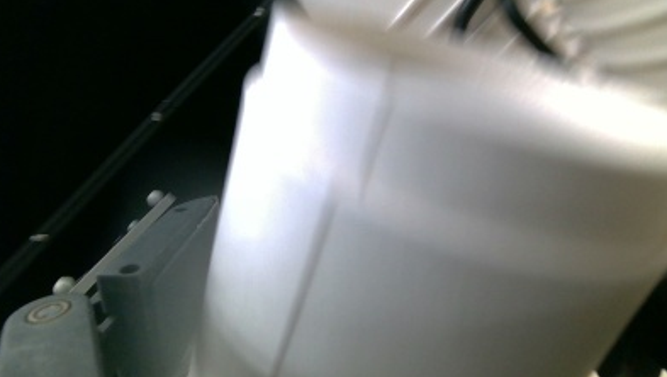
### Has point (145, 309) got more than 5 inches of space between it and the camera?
nope

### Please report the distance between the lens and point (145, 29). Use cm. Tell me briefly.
The camera sees point (145, 29) at a depth of 111.9 centimetres.

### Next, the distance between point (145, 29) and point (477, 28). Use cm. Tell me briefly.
The distance separating point (145, 29) and point (477, 28) is roughly 122.5 centimetres.

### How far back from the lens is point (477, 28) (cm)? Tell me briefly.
Point (477, 28) lies at roughly 15.5 centimetres from the camera.

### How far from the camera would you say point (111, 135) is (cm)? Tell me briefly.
In this image, the depth of point (111, 135) is roughly 106.6 centimetres.

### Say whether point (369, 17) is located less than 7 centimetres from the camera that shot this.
nope

